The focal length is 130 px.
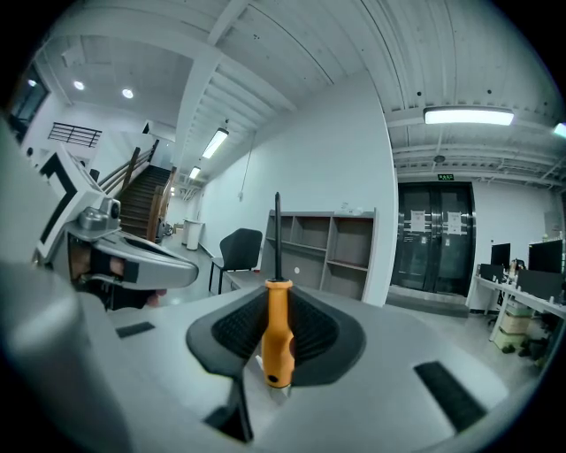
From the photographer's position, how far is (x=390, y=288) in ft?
7.57

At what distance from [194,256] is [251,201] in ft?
6.69

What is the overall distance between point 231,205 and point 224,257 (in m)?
1.34

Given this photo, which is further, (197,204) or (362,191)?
(197,204)

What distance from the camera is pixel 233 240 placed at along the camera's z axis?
1105 millimetres

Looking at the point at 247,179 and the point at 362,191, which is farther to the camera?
the point at 247,179

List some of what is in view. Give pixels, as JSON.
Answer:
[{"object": "dark doors", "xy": [440, 261]}, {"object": "sheets", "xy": [453, 219]}, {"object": "green sign", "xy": [446, 177]}]

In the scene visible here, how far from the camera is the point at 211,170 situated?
3.89 metres

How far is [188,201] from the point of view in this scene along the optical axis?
4.46 metres

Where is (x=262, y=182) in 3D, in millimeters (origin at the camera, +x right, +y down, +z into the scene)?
(-267, -525, 1645)

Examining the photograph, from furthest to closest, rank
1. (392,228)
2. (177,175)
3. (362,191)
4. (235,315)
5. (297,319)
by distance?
(177,175) > (362,191) > (392,228) > (297,319) > (235,315)

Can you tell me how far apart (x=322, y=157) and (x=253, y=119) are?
161.8 cm

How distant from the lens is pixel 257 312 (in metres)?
0.09

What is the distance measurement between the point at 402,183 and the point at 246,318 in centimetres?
377.4

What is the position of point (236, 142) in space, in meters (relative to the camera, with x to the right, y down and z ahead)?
(-0.982, -1.728, 2.475)

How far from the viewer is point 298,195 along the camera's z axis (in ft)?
3.85

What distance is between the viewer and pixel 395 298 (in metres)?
1.94

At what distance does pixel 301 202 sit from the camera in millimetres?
1138
